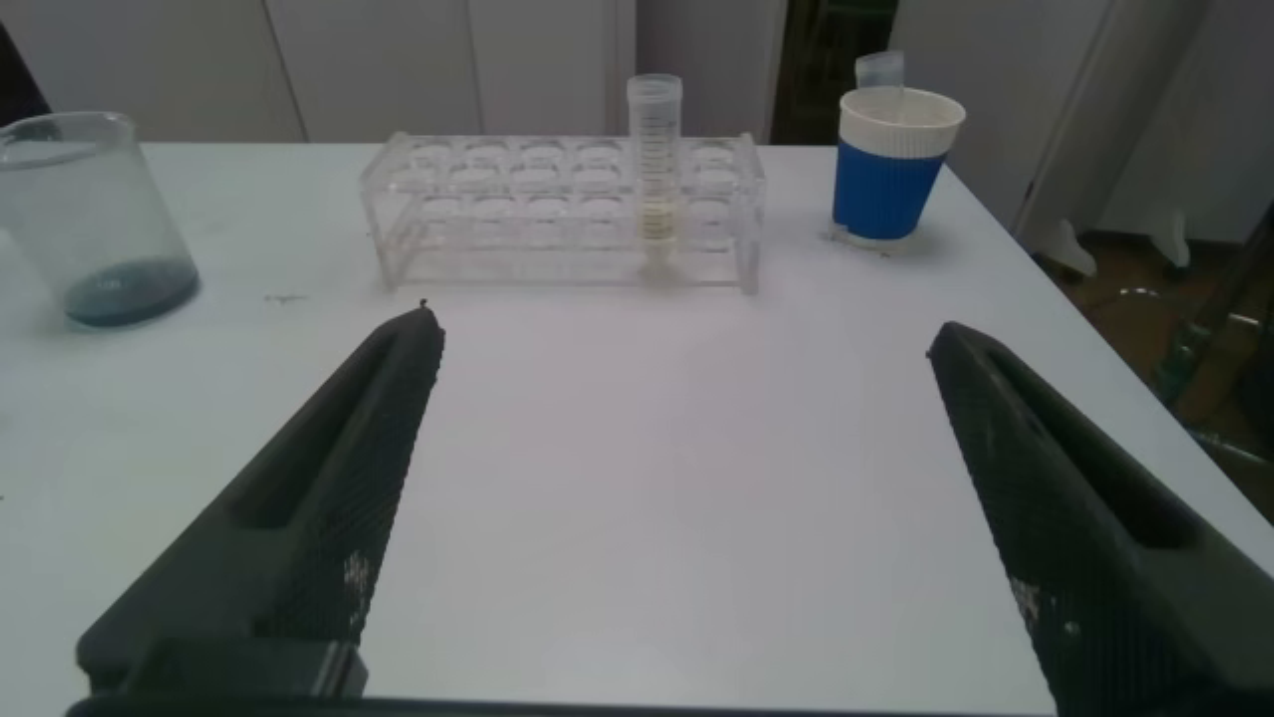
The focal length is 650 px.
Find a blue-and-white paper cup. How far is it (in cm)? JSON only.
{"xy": [886, 152], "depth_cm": 40.7}
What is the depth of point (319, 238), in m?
0.470
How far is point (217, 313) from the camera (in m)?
0.399
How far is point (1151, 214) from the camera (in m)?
1.773
